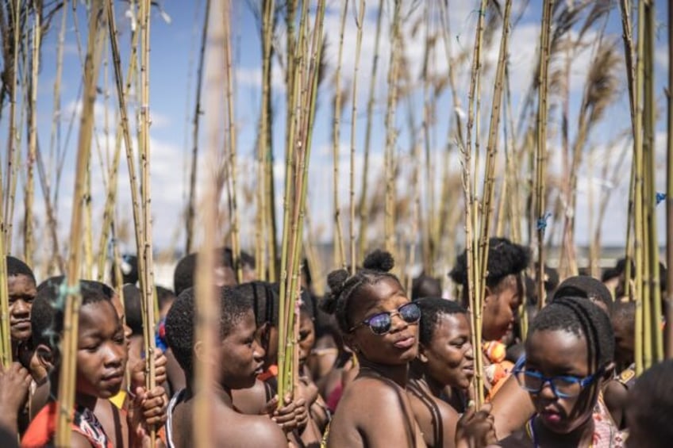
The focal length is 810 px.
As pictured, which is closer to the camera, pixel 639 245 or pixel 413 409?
pixel 639 245

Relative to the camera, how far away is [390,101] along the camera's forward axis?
391 centimetres

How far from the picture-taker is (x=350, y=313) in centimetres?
254

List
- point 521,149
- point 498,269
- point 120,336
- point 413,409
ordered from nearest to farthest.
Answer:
1. point 120,336
2. point 413,409
3. point 498,269
4. point 521,149

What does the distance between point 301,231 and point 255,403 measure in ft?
2.47

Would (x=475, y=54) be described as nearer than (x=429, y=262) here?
Yes

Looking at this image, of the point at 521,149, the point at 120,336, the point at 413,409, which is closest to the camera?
the point at 120,336

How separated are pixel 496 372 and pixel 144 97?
60.5 inches

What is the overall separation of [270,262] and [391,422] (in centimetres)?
194

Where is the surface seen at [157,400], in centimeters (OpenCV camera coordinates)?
(-45, 44, 201)

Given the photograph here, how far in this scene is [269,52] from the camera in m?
3.52

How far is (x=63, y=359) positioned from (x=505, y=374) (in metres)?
1.76

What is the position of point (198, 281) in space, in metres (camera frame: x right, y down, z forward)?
(-0.20, 0.08, 1.17)

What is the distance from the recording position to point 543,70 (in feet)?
7.97

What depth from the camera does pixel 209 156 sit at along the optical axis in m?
1.09

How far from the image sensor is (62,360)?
1.42 meters

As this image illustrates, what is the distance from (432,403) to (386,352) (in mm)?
236

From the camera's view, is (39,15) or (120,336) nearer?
(120,336)

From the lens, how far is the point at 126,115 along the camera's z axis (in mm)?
2115

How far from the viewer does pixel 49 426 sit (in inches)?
71.9

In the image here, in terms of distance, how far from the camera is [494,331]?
310 centimetres

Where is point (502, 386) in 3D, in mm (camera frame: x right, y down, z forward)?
(474, 463, 2297)

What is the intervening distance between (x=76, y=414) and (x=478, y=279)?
1.10 meters
